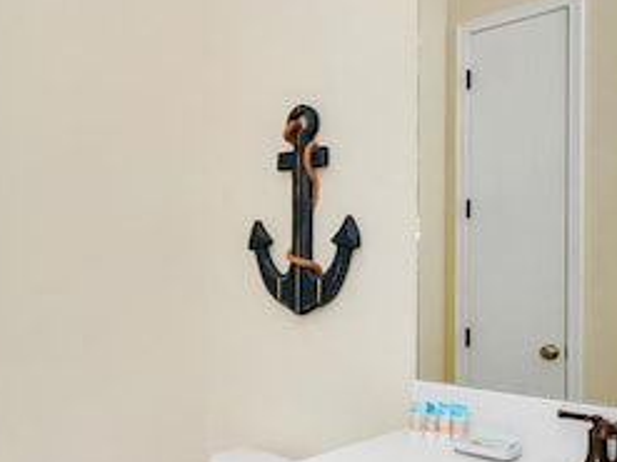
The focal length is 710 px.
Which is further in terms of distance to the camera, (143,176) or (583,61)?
(143,176)

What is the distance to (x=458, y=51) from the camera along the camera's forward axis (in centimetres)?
174

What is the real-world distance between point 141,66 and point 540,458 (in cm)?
150

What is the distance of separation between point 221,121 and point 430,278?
0.90 metres

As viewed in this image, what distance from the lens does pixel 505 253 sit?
1653 millimetres

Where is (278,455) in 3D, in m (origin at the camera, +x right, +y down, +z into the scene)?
(-0.09, 0.65, 2.03)

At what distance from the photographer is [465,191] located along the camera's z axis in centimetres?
171

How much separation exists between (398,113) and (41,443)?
1.27 meters

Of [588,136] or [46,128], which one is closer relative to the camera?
[588,136]

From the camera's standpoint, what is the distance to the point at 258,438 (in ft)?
6.92

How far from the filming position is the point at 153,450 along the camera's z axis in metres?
2.11

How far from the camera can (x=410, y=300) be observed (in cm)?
179

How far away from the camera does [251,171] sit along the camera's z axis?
7.12 ft

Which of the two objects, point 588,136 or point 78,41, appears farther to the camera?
point 78,41

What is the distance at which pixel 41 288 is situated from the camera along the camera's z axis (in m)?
1.85

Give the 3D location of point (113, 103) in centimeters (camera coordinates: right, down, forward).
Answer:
(-57, -36, 203)

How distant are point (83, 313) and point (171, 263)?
0.34 meters

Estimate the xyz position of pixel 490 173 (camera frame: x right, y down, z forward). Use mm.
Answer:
(405, -126, 1678)

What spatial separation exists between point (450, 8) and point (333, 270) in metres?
0.71

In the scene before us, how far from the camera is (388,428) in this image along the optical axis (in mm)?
1819

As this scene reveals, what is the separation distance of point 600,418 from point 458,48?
875 mm
